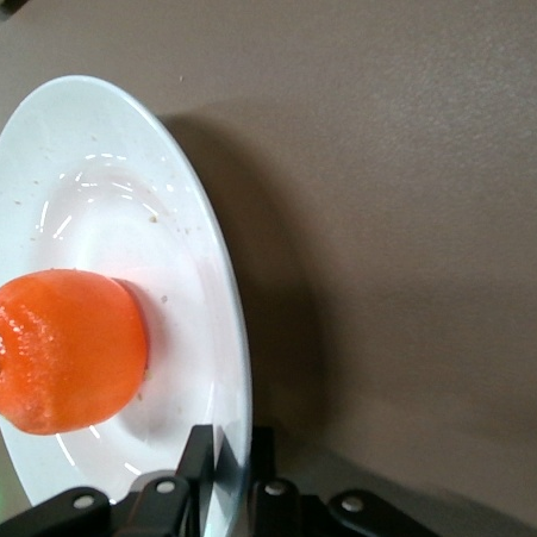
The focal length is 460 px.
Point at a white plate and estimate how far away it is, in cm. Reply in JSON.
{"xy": [91, 187], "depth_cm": 22.2}
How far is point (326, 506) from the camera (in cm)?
11.7
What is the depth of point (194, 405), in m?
0.190
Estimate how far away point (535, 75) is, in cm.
10.7
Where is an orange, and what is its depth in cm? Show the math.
Position in the image: (62, 332)
Edge pixels: (49, 270), (77, 428)
Size in pixels = √((77 − 49)² + (428 − 270)²) = 160 px
True size ≈ 6.6 cm
Depth = focal length × true size ÷ size in pixels = 460 × 6.6 ÷ 160 = 19.0 cm
